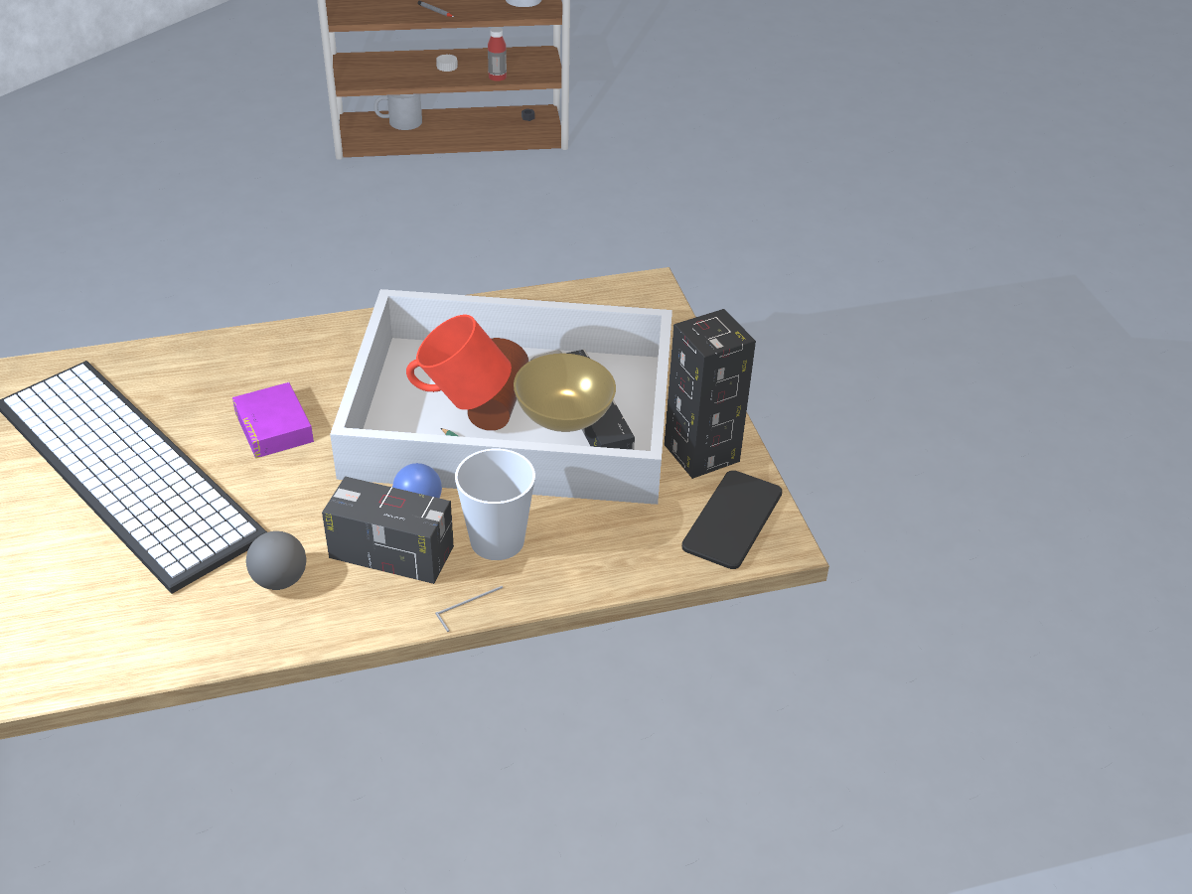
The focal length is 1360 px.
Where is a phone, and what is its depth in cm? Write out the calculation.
Location: (732, 520)
Opposite edges: (706, 504), (758, 534)
Apparent size = sqrt((758 - 706)^2 + (534 - 504)^2) = 60 px
Physical size: about 7.4 cm
Depth = focal length * physical size / apparent size = 1360 * 7.4 / 60 = 167.7 cm
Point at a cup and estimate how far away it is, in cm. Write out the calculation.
Location: (496, 483)
Opposite edges: (495, 449), (495, 559)
Apparent size = 559 - 449 = 110 px
Physical size: about 12.8 cm
Depth = focal length * physical size / apparent size = 1360 * 12.8 / 110 = 158.3 cm
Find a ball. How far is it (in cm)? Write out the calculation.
Location: (276, 560)
Opposite edges: (246, 560), (306, 560)
Apparent size = 306 - 246 = 60 px
Physical size: about 6.5 cm
Depth = focal length * physical size / apparent size = 1360 * 6.5 / 60 = 147.3 cm
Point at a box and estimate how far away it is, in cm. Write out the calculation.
Location: (388, 529)
Opposite edges: (322, 513), (453, 545)
Apparent size = sqrt((453 - 322)^2 + (545 - 513)^2) = 135 px
Physical size: about 15.5 cm
Depth = focal length * physical size / apparent size = 1360 * 15.5 / 135 = 156.1 cm
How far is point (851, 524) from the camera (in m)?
2.493
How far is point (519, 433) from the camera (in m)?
1.751
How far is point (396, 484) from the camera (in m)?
1.615
